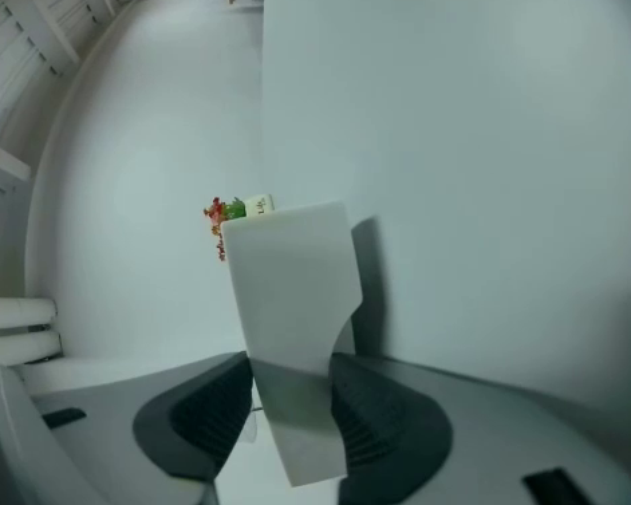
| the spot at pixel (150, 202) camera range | 0.928 meters |
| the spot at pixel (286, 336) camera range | 0.099 meters |
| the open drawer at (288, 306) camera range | 0.100 meters |
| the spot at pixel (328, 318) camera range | 0.104 meters |
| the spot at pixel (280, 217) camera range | 0.100 meters |
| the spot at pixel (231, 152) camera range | 1.040 meters |
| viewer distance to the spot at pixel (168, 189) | 0.960 meters |
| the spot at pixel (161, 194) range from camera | 0.948 meters |
